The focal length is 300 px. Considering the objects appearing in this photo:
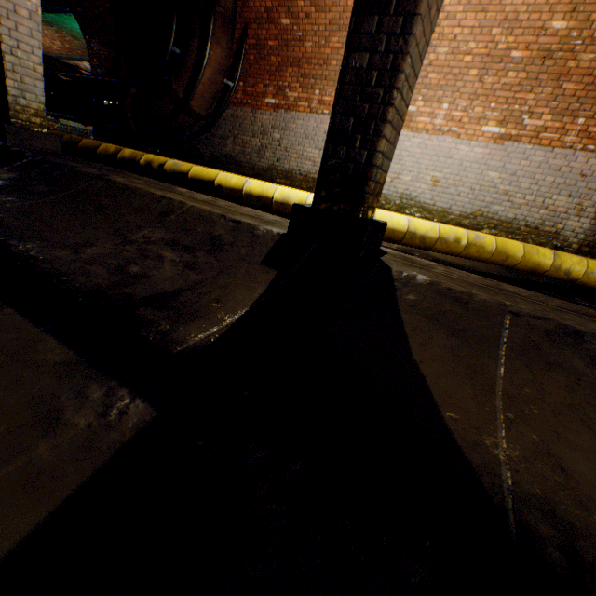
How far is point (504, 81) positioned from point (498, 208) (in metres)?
2.17

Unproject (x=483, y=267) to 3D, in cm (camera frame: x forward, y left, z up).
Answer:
(534, -333, 54)

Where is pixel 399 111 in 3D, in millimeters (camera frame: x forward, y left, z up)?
(2092, -716, 1311)

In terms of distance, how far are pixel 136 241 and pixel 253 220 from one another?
937mm

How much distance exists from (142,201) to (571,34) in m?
6.77

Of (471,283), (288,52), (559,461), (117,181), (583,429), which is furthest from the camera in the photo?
(288,52)

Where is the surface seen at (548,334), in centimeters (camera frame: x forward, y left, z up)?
(159, -134, -20)

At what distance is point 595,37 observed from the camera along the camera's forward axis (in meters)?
4.52

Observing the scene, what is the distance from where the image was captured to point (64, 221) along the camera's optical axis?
2395 millimetres

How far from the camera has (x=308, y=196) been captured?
428 cm

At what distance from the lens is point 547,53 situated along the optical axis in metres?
4.86

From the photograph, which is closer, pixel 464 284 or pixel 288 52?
pixel 464 284

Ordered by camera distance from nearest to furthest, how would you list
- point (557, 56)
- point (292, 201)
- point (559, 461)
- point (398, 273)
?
1. point (559, 461)
2. point (398, 273)
3. point (292, 201)
4. point (557, 56)

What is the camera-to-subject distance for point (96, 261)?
6.18ft

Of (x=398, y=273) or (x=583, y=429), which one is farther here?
(x=398, y=273)

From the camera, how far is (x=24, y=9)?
374cm

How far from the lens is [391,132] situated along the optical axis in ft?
6.90

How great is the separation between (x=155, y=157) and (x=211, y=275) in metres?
4.04

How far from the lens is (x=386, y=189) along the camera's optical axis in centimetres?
671

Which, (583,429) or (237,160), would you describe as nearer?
(583,429)

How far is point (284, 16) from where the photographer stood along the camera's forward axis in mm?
6367

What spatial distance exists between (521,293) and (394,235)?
2.23 metres

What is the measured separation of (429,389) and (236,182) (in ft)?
13.5
